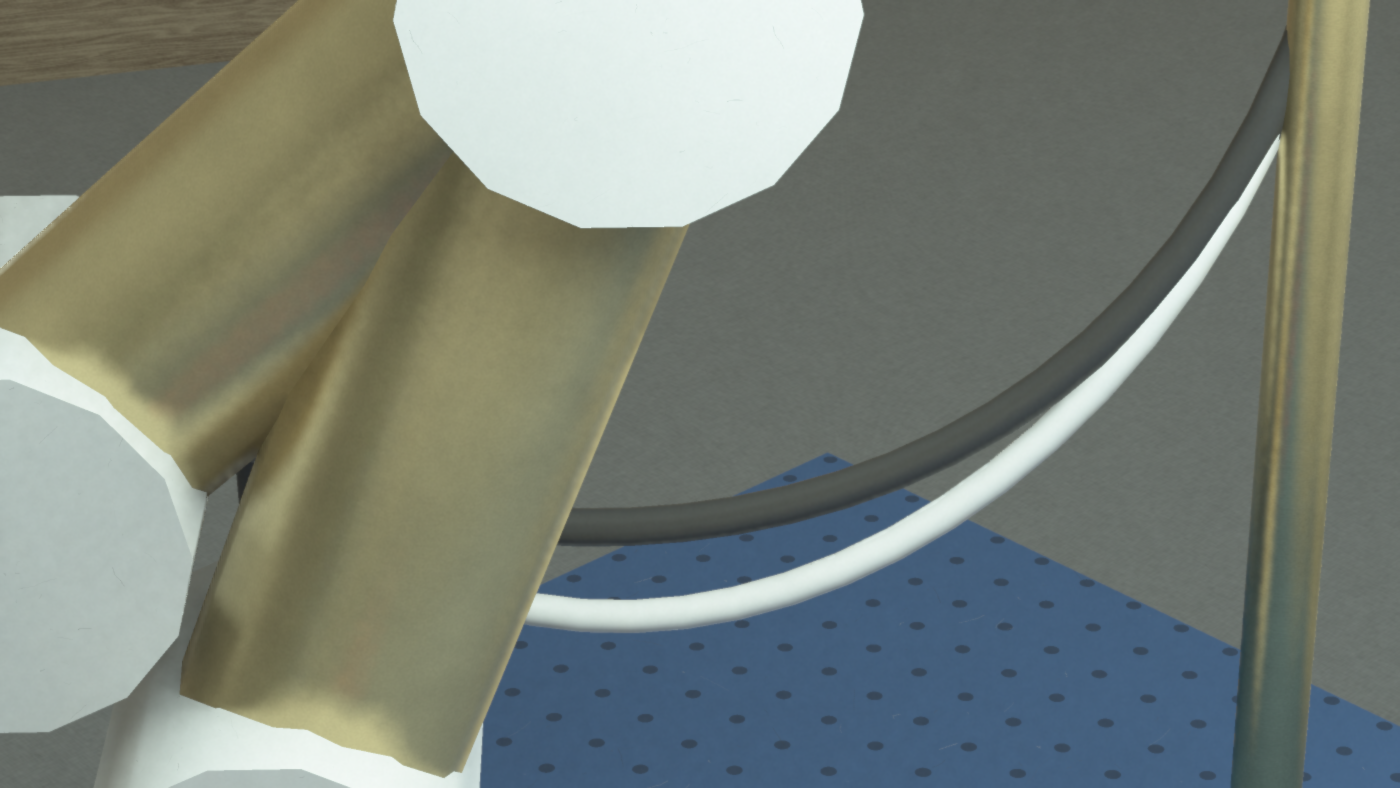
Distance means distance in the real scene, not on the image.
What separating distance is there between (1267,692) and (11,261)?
0.423 meters

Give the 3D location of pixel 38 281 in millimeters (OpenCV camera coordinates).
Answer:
(-171, -29, 844)

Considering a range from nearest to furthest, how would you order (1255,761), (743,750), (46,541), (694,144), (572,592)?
(694,144), (46,541), (1255,761), (743,750), (572,592)

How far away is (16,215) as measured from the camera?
912mm

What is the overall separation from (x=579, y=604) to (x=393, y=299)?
29.4 centimetres

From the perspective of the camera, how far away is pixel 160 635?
85.6 centimetres

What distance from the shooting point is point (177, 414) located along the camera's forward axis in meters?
0.837

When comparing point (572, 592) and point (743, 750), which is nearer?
point (743, 750)

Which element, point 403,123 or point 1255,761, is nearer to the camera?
point 403,123

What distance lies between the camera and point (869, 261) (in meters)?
3.402

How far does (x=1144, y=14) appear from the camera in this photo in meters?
4.043

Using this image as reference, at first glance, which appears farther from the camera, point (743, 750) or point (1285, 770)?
point (743, 750)

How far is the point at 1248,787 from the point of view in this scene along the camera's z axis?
1.061 metres

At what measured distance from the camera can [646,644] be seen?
1.357m

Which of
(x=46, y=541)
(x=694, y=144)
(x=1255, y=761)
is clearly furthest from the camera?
(x=1255, y=761)

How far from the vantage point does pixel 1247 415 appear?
3.083 meters

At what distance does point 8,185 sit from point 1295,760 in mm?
2749

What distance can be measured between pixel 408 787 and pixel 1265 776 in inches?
12.86

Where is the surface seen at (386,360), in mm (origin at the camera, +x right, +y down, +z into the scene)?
(-78, -8, 812)

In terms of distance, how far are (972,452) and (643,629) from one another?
13.1 centimetres

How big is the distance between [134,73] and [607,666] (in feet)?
8.821

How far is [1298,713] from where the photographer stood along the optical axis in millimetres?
1047

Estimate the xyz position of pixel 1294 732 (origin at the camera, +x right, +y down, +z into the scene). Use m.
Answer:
(0.191, 0.109, 1.049)
